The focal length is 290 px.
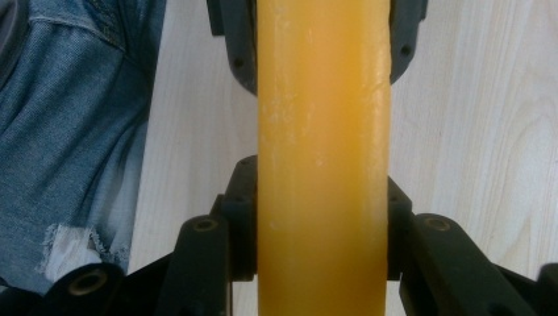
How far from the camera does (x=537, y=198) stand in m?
0.203

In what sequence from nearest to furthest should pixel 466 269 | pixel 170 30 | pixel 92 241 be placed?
pixel 466 269
pixel 170 30
pixel 92 241

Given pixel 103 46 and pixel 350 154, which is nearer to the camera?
pixel 350 154

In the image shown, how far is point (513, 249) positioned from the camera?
0.205m

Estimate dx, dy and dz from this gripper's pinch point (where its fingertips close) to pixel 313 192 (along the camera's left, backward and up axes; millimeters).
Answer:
(1, 52, -1)

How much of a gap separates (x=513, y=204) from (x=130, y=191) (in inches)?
11.31

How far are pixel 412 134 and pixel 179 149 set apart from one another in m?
0.156

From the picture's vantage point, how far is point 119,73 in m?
0.227

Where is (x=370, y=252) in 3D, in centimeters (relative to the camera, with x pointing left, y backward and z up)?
(-2.1, -6.5, -2.2)

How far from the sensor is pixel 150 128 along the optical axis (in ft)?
0.600

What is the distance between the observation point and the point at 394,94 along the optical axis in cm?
19.3

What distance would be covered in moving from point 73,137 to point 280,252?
211 mm

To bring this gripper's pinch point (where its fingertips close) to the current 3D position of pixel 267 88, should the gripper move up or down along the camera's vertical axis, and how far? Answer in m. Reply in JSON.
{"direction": "up", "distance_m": 0.021}

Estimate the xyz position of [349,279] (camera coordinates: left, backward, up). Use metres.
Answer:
(-0.016, -0.064, -0.027)

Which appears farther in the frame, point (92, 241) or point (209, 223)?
point (92, 241)

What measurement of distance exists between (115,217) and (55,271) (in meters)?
0.055

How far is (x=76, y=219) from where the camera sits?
21.6 cm

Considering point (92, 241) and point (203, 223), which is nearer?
point (203, 223)

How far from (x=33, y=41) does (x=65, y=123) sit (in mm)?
55

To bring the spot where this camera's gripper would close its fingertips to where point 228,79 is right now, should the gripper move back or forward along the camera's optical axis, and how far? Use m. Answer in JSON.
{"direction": "forward", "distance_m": 0.072}

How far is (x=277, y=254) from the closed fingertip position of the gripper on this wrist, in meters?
0.050

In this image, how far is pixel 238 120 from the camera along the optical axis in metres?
0.187

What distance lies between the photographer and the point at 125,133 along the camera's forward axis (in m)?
0.232

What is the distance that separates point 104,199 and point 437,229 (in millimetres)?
234

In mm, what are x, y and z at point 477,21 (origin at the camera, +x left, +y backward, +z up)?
(-134, -191, 92)

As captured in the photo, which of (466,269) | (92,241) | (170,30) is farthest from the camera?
(92,241)

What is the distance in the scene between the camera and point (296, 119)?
5.8cm
